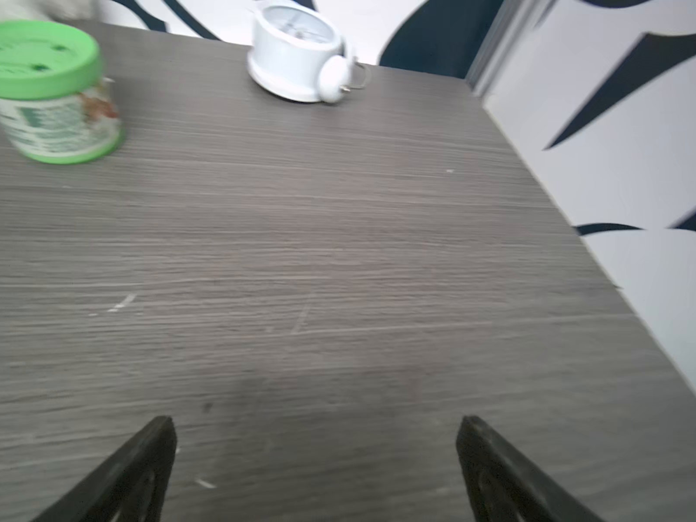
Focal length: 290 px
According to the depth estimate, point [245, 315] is 15.4 centimetres from the camera.
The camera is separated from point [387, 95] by 34.7 centimetres.
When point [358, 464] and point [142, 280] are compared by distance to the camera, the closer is point [358, 464].
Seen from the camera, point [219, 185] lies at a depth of 20.3 centimetres.
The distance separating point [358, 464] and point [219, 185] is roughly 18.1 centimetres.
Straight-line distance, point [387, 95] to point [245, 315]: 30.0 centimetres.
